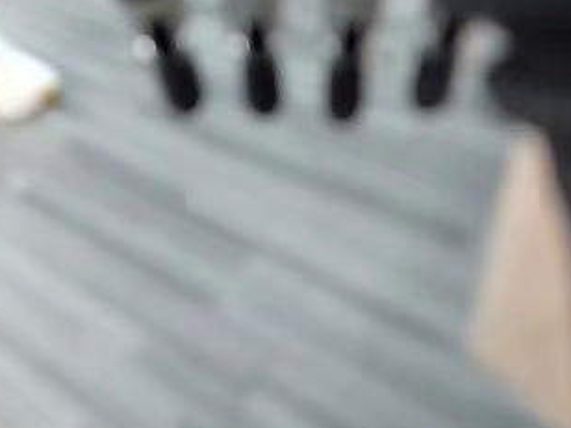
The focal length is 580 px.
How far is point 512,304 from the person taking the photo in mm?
355

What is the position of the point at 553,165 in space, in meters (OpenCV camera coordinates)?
(0.049, -0.009, 0.107)

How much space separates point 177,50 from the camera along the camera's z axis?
139 mm

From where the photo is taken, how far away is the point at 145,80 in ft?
2.880

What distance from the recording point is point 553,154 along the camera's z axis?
104mm

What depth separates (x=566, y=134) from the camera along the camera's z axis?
9.5 centimetres

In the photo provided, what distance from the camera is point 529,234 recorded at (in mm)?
304

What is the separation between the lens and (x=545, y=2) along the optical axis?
0.280ft

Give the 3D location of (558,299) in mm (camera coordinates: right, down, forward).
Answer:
(153, 48, 315)

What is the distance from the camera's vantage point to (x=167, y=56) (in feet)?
0.456

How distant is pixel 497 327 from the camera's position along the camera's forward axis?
0.388 meters
